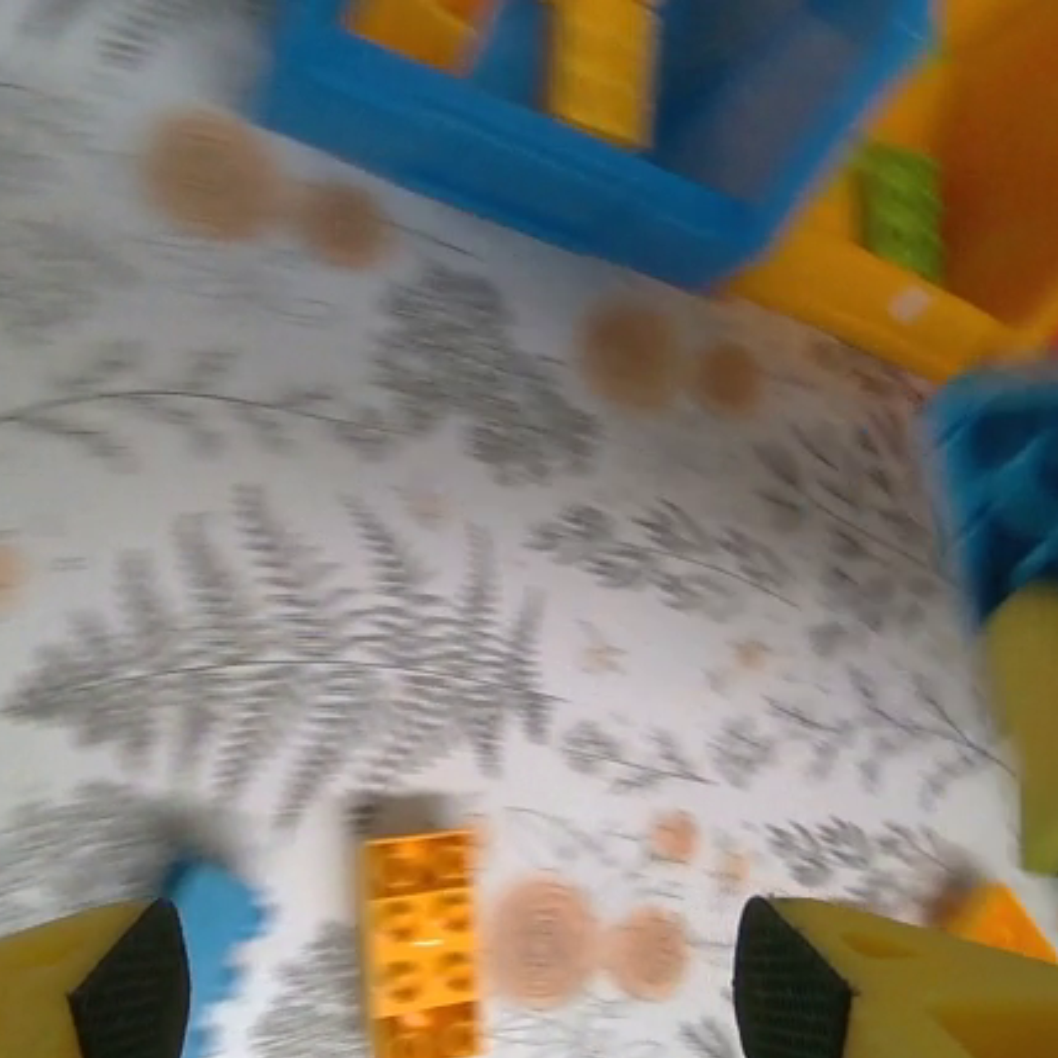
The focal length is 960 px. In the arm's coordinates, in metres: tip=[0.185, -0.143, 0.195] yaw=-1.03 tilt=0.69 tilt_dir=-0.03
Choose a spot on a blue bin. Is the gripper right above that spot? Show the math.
Blue bin: pixel (765, 80)
Going straight down, the gripper lands at: (181, 793)
Gap right in the image ~ 0.154 m
Gap up in the image ~ 0.206 m
Image right, in the arm's axes = (cos(yaw), sin(yaw)) = (cos(-1.03), sin(-1.03)) = (0.515, -0.857)
Image up, in the arm's axes = (-sin(yaw), cos(yaw)) = (0.857, 0.515)
Move = gap right * image right + gap up * image up = 0.154 * (0.515, -0.857) + 0.206 * (0.857, 0.515) = (0.256, -0.026) m
New position = tip + move = (0.185, -0.143) + (0.256, -0.026) = (0.441, -0.169) m
Length of the move = sqrt(0.256**2 + (-0.026)**2) = 0.257 m
Lined up (within 0.02 m)? 0.257 >= 0.02, so no
